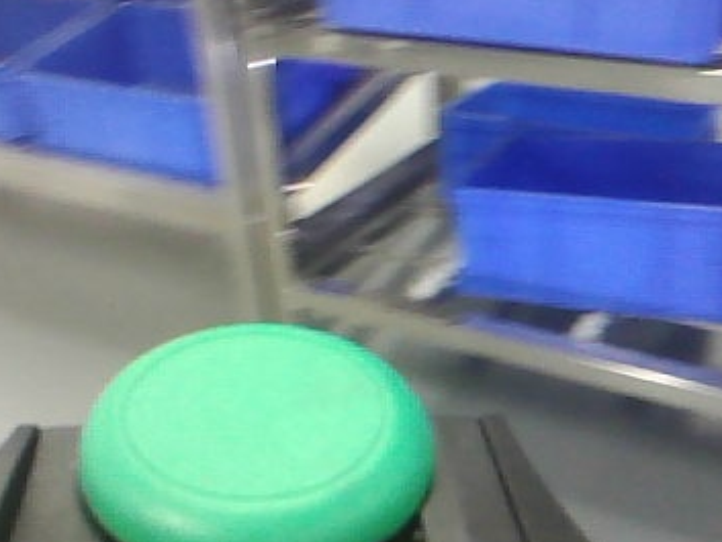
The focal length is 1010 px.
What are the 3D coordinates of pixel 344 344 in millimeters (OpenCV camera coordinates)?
(-2, 8, 115)

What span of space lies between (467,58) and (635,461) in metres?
0.681

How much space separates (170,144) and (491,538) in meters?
1.447

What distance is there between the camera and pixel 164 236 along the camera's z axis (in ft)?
6.918

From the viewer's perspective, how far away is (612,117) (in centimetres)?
171.0

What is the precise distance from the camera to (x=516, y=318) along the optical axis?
5.199 ft

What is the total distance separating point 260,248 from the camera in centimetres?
147.6

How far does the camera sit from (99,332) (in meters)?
1.858

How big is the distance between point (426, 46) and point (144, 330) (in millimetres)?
912

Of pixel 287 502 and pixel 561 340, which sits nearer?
pixel 287 502

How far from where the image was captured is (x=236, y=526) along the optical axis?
0.093m

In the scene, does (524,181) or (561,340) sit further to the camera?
(524,181)

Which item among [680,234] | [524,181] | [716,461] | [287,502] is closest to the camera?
[287,502]

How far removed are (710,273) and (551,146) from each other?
411 millimetres

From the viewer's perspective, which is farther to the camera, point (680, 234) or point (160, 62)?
point (160, 62)

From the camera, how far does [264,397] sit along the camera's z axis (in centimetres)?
10.6

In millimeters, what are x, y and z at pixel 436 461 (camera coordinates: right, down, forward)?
(8, 20, 108)

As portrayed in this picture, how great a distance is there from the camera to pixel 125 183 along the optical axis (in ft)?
5.059

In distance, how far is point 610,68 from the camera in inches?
42.75

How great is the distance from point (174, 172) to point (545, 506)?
4.824 feet

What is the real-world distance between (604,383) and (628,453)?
21.9cm

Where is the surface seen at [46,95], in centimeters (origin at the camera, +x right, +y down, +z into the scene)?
(-50.0, -28.0, 156.2)

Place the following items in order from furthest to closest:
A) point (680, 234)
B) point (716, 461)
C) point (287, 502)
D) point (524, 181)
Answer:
point (524, 181) > point (716, 461) > point (680, 234) > point (287, 502)
